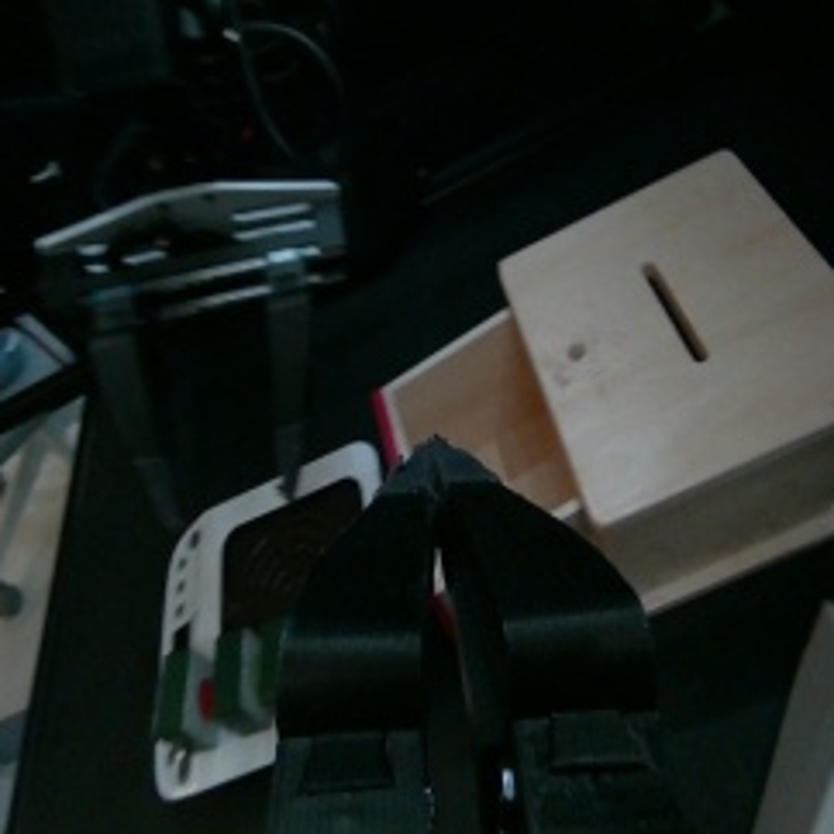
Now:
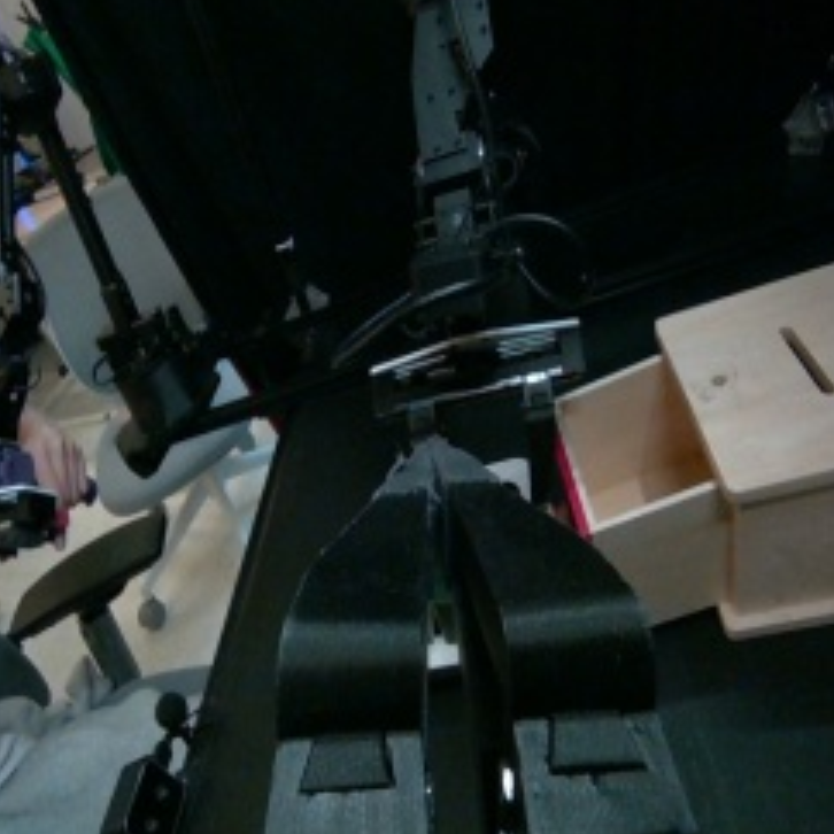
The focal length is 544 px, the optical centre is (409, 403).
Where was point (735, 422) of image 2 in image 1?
[598, 414]
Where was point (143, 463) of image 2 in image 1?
out of view
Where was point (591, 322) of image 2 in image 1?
[431, 231]
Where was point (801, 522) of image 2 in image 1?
[675, 523]
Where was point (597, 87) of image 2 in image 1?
out of view
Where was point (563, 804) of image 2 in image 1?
on the gripper
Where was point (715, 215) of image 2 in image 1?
[560, 71]
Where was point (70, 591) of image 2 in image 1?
out of view
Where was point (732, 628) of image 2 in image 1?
hidden
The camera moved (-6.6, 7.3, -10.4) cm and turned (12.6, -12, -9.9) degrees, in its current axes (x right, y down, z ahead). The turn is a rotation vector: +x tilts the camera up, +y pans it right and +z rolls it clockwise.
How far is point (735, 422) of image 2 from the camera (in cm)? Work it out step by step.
Same point in image 1: (598, 414)
Lens distortion: small
With the camera's turn undone = (598, 414) rotated by (-12.6, 12, 9.9) degrees = (731, 592)
Disparity in y = 592 - 422 = 170 px
Pixels from centre = 592 - 403 = 189 px
Depth = (focal length · move down - pixels from centre · move ahead) / disparity = (544 · 7.3 - 189 · (-10.4)) / 170 = (3971.2 - (-1965.6)) / 170 = 5936.8 / 170 = 34.9 cm
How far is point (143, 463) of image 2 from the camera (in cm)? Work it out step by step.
Same point in image 1: out of view, so can't triangulate
Estimated depth ≈ 73.9 cm
